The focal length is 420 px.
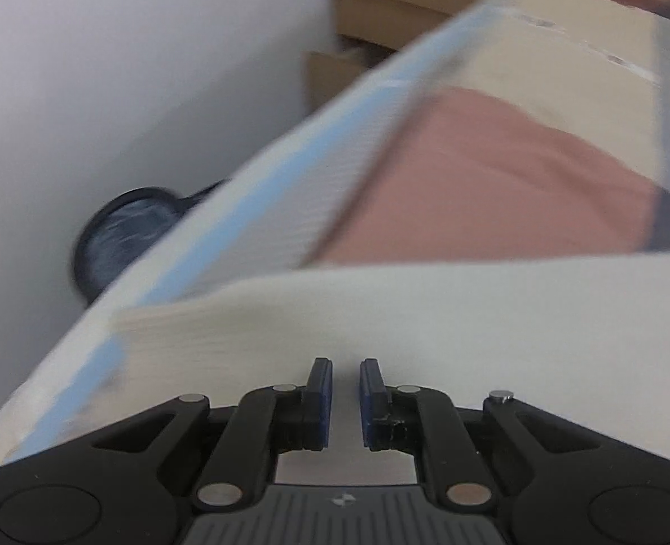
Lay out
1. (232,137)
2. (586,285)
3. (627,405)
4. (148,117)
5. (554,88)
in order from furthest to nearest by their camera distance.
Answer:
(232,137) > (148,117) > (554,88) > (586,285) > (627,405)

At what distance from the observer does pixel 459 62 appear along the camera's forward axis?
0.349 meters

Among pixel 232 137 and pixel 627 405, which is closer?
pixel 627 405

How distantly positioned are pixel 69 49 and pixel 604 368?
2.383 ft

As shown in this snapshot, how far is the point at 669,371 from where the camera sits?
180mm

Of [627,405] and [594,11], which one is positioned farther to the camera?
[594,11]

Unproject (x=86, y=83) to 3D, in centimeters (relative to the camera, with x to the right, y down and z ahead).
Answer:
(-39.5, -29.8, 53.8)

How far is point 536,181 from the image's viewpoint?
0.855 ft

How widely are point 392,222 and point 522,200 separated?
0.291 ft

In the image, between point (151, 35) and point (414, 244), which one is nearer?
point (414, 244)

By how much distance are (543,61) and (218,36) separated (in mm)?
599

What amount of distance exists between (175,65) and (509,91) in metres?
0.595

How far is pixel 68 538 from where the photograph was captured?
43 mm

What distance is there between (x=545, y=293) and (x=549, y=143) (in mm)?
141

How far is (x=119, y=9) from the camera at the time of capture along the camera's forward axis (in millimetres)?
505

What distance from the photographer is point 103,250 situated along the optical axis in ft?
2.101

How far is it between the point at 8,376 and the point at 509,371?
0.877 metres

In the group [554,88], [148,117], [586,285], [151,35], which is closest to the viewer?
[586,285]

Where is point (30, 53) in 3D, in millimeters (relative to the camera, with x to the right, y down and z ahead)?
(-441, -314, 432)

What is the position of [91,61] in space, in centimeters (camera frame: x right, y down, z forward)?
(-38.2, -32.8, 52.4)

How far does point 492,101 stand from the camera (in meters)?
0.306

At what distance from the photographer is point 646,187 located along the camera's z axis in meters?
0.259

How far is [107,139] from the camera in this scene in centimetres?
63.0
